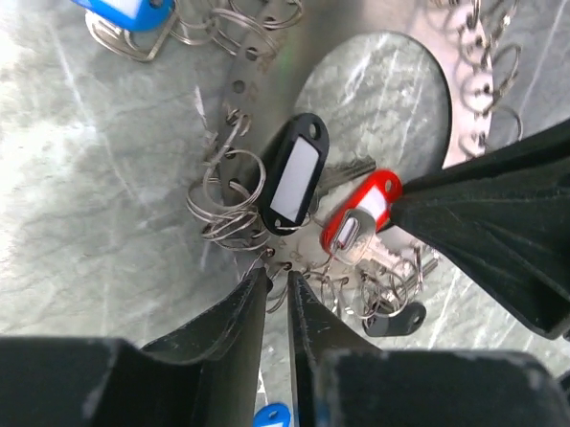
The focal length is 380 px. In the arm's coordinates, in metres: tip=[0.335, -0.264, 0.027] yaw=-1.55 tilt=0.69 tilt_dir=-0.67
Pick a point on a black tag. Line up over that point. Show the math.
Black tag: at (294, 171)
Spot straight below the gripper: (261, 263)
Offset right in the image ≈ 0.010 m
Offset up in the image ≈ 0.041 m
Image right, in the arm's axes = (cos(yaw), sin(yaw)) = (cos(-1.55), sin(-1.55)) = (0.021, -1.000)
Image up, in the arm's axes = (-sin(yaw), cos(yaw)) = (1.000, 0.021)
Move = offset right × image right + offset up × image up = 0.010 × (0.021, -1.000) + 0.041 × (1.000, 0.021) = (0.041, -0.009) m
New position = tip + move = (0.335, -0.264) + (0.041, -0.009) = (0.376, -0.273) m
Distance to move = √(0.041² + (-0.009)²) = 0.042 m
Lined up before the move (within 0.02 m)? 0.042 ≥ 0.02, so no
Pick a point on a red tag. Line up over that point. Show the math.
Red tag: at (373, 202)
Spot straight below the gripper: (261, 263)
Offset right in the image ≈ 0.053 m
Offset up in the image ≈ 0.022 m
Image right, in the arm's axes = (cos(yaw), sin(yaw)) = (cos(-1.55), sin(-1.55)) = (0.021, -1.000)
Image up, in the arm's axes = (-sin(yaw), cos(yaw)) = (1.000, 0.021)
Move = offset right × image right + offset up × image up = 0.053 × (0.021, -1.000) + 0.022 × (1.000, 0.021) = (0.023, -0.053) m
New position = tip + move = (0.335, -0.264) + (0.023, -0.053) = (0.358, -0.317) m
Distance to move = √(0.023² + (-0.053)²) = 0.058 m
Lined up before the move (within 0.02 m)? 0.058 ≥ 0.02, so no
